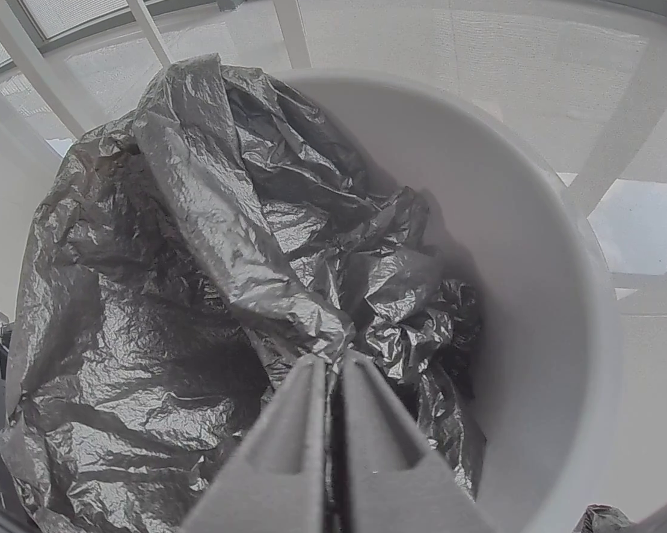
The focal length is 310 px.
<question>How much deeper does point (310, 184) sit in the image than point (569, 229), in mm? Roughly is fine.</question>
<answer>66 millimetres</answer>
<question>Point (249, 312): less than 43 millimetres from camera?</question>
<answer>no</answer>
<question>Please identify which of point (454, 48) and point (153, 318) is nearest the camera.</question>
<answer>point (153, 318)</answer>
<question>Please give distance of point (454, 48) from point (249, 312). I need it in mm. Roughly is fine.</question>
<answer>648 millimetres</answer>
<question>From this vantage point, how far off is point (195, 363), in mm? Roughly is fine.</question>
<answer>160 millimetres</answer>
